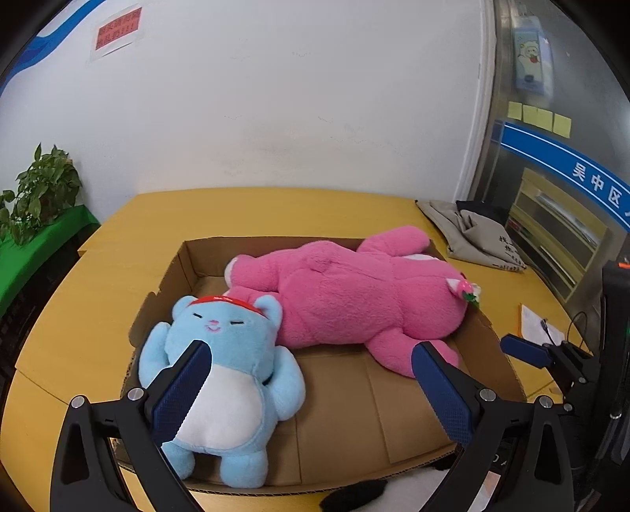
| camera-to-spot at pixel (373, 313) distance | 0.281 m |
| depth to the spot at pixel (285, 310) | 0.289 m |
| how much farther the spot at pixel (394, 156) is than the spot at pixel (212, 229) | 0.214 m |
| the spot at pixel (299, 121) depth from viewpoint | 0.678 m |
| the spot at pixel (363, 410) camera distance | 0.254 m |
| viewer distance to the spot at pixel (433, 292) | 0.281 m |
